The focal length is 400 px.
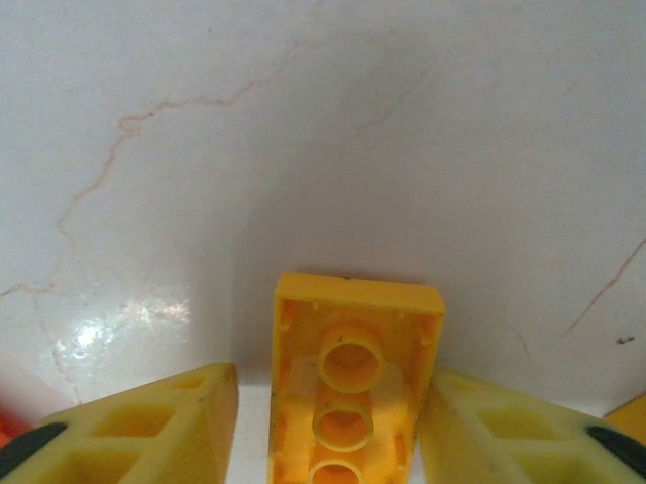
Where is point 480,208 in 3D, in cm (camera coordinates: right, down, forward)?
(3.1, -0.7, 7.7)

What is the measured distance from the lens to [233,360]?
9.4 cm

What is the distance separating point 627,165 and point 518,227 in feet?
0.071

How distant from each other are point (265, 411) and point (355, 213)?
5.6 centimetres

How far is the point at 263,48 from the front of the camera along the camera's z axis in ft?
0.231

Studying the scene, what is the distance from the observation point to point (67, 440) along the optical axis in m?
0.060

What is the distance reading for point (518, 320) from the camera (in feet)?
0.280

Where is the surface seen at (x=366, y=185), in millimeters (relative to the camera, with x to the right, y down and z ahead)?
(9, -11, 77)

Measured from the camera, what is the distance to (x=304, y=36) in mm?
69

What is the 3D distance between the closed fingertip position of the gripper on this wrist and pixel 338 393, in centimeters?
1.1

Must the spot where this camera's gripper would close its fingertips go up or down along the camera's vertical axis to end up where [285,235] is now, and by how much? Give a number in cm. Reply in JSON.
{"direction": "up", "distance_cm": 3.5}

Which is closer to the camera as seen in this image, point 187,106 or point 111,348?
point 187,106

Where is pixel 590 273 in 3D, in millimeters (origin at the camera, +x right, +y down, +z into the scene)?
(55, 6, 80)

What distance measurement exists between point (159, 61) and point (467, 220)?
2.59 inches

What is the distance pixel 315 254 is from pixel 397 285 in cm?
1.8

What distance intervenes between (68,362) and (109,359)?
11 mm

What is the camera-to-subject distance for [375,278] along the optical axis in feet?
0.276

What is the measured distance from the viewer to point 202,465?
70 millimetres

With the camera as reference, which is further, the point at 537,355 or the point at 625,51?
the point at 537,355

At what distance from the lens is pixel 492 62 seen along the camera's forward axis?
6.8 cm

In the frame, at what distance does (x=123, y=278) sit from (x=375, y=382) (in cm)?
5.9

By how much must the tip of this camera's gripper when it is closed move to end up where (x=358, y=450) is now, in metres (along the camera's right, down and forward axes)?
(0.007, 0.014, -0.004)

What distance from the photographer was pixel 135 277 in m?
0.088

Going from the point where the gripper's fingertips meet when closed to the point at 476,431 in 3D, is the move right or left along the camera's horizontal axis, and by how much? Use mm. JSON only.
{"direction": "right", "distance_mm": 24}
